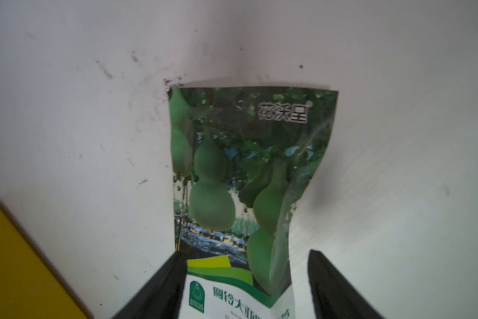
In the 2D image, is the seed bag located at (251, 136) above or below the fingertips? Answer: above
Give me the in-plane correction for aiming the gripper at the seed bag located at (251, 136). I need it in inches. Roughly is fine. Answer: 0 inches right and 2 inches up
